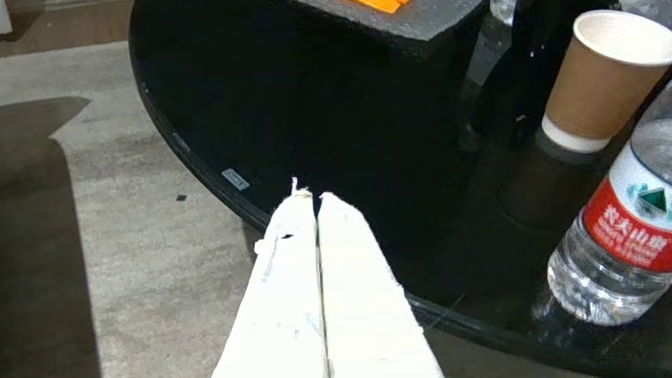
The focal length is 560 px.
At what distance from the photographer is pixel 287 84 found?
53.8 cm

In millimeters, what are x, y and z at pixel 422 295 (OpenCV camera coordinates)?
(57, 72, 375)

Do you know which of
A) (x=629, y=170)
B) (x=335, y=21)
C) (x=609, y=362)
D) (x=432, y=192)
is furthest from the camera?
(x=335, y=21)

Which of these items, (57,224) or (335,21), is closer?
(335,21)

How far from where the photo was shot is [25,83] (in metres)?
1.206

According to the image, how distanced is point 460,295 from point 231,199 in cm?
18.0

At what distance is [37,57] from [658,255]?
4.467 ft

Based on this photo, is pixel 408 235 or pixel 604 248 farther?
pixel 408 235

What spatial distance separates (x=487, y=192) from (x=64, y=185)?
2.698ft

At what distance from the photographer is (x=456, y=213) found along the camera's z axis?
44.0 cm

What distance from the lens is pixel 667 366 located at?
1.189ft

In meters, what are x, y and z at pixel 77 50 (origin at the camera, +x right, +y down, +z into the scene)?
(-0.639, -0.344, 1.329)

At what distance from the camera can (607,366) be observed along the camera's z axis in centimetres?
35.9

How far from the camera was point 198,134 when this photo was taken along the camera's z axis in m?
0.467

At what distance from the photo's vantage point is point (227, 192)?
423 mm

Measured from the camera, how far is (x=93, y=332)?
779 millimetres

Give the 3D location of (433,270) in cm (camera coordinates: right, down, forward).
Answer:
(6.7, 5.7, 39.4)

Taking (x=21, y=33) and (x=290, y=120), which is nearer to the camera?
(x=290, y=120)

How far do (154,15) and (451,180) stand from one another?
374 millimetres

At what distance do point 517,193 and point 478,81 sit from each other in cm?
15.9

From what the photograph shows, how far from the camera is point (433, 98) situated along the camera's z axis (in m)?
0.550

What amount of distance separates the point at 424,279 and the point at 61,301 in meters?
0.658

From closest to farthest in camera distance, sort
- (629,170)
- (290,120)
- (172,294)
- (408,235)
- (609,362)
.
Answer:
1. (629,170)
2. (609,362)
3. (408,235)
4. (290,120)
5. (172,294)
